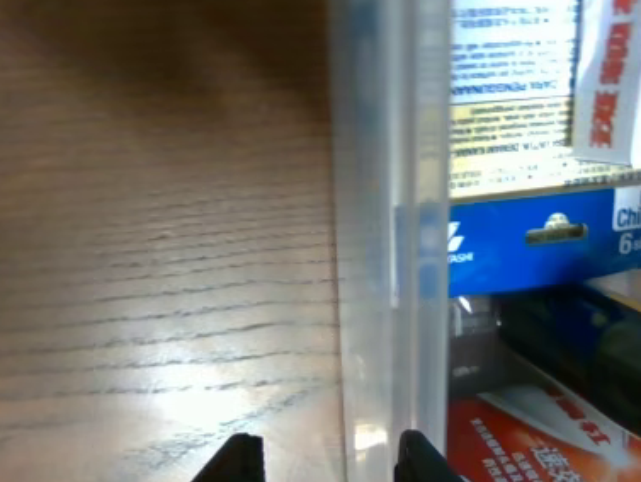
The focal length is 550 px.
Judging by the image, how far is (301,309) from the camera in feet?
0.626

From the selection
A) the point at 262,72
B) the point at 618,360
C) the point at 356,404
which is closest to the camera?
the point at 618,360

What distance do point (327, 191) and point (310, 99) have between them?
0.097 ft

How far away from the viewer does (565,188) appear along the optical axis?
0.542 ft

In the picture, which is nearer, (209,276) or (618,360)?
(618,360)

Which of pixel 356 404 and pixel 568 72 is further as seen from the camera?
pixel 356 404

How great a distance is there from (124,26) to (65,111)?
0.098 feet

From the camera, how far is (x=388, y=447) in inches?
8.27

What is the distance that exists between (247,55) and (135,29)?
0.032 m

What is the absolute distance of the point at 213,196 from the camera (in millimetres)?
175

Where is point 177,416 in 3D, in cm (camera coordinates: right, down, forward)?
(-5.0, 6.2, 19.1)

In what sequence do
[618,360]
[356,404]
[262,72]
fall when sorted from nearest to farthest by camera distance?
1. [618,360]
2. [262,72]
3. [356,404]

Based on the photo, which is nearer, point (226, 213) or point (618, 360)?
point (618, 360)

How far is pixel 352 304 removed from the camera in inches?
7.64

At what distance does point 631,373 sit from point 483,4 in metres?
0.110

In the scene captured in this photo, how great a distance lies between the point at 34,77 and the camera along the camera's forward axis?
157 millimetres

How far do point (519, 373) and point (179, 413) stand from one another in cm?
12.1

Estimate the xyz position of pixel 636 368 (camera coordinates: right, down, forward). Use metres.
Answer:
(0.083, 0.033, 0.143)

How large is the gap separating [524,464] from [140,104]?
15.5 centimetres

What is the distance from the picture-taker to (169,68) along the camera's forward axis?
0.537ft

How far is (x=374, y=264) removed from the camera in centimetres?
19.2

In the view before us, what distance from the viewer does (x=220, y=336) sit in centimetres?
18.7

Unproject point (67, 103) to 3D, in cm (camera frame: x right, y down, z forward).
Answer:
(-7.3, -4.0, 16.0)
